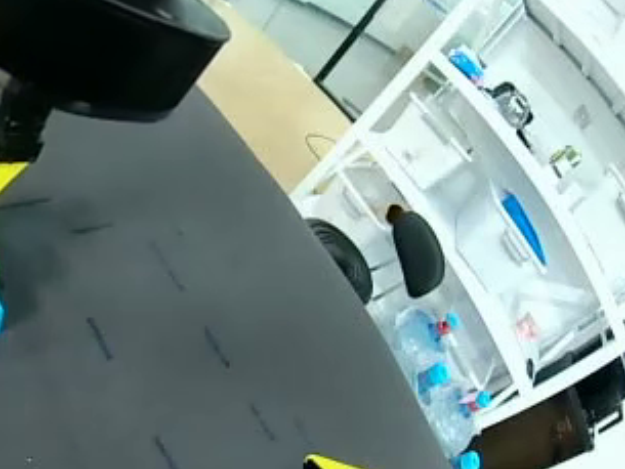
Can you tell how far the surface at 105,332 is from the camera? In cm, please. 25.4cm
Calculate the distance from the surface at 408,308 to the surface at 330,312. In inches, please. 38.9in
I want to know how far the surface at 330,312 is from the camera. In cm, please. 43.7cm
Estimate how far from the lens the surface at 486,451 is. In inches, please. 60.3in
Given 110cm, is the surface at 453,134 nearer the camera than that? no
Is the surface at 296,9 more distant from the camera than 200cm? yes
